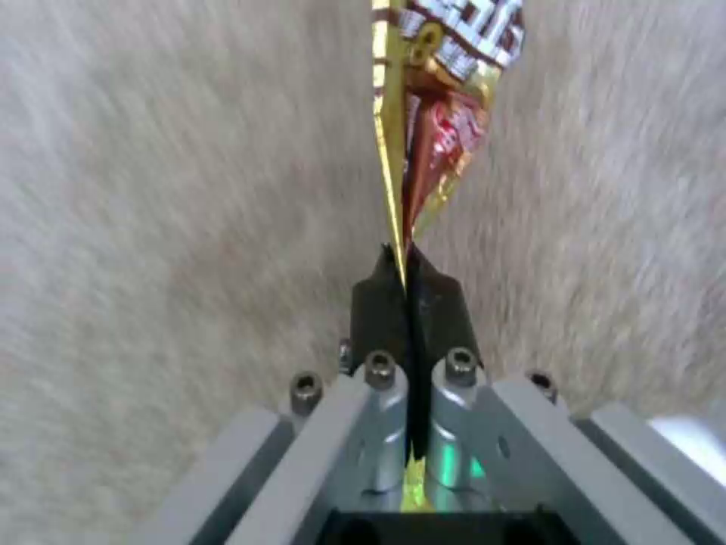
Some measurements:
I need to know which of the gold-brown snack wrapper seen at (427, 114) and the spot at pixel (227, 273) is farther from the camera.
the spot at pixel (227, 273)

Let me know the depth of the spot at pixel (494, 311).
5.9 inches

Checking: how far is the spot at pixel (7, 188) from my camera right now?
5.9 inches

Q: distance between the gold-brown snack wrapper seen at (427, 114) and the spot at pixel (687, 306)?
4.9 inches

